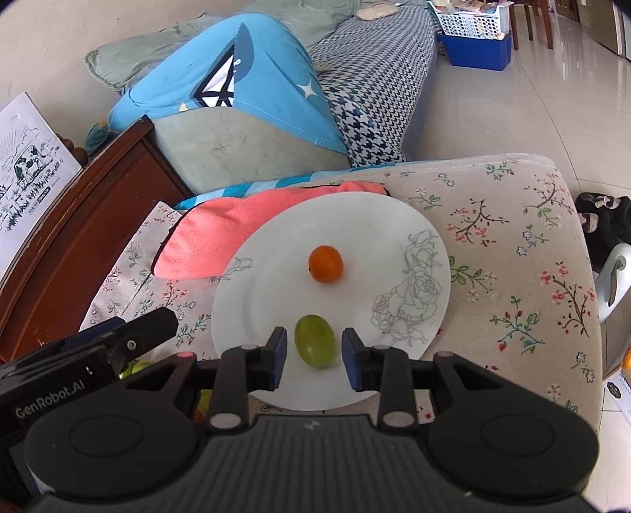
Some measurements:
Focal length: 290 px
(1) Checking: how far is the white plate @ (x=275, y=284) from my camera right now?
Solution: 266mm
(2) Is the small orange fruit @ (x=326, y=263) more than 15mm in width?
Solution: Yes
(3) Tell which is farther away: the blue blanket @ (x=236, y=79) or the green grape @ (x=315, y=346).
Solution: The blue blanket
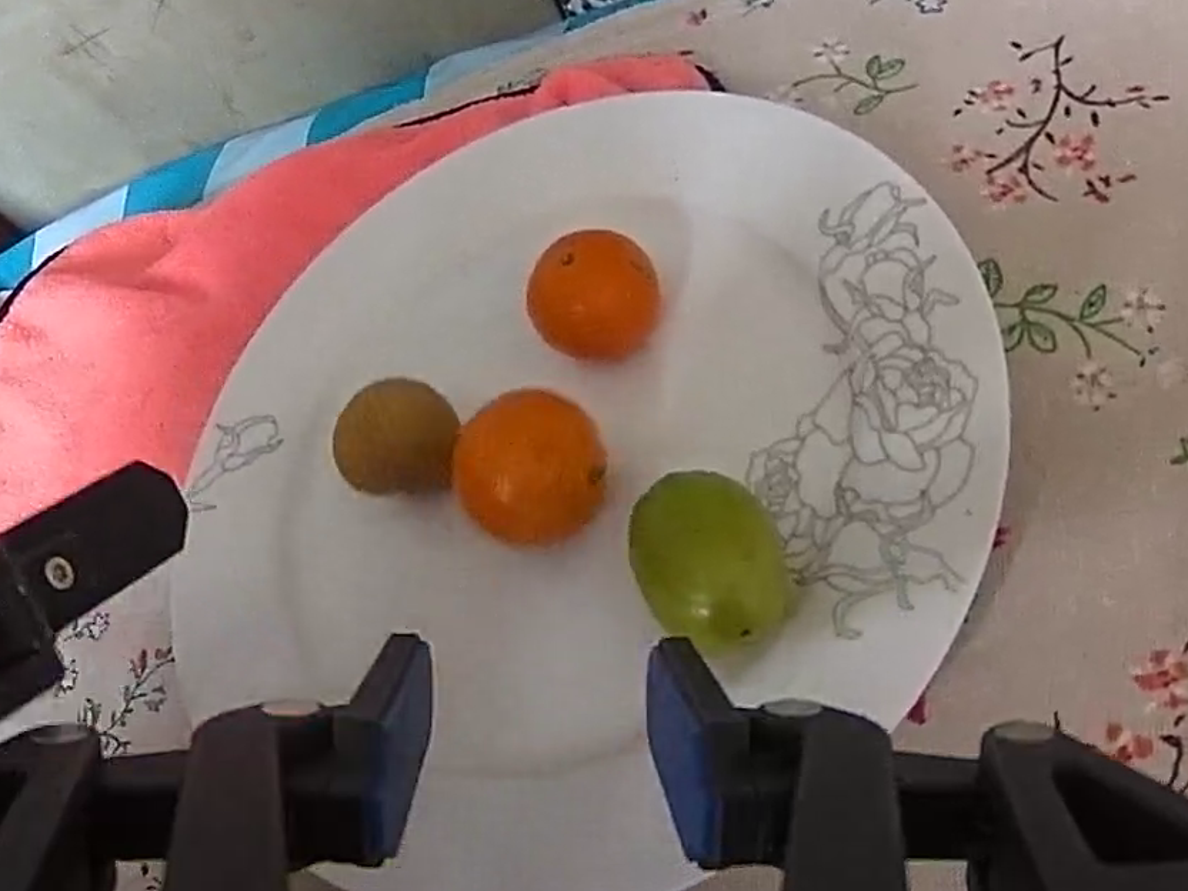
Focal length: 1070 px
(4) Checking: how far is the white plate @ (x=616, y=823) from my camera right now?
Solution: 186mm
(5) Is the green fruit @ (x=708, y=559) more than 45mm in width?
Solution: No
(6) Tell which is farther away: the brown kiwi @ (x=394, y=436) or the green fruit @ (x=708, y=559).
Solution: The brown kiwi
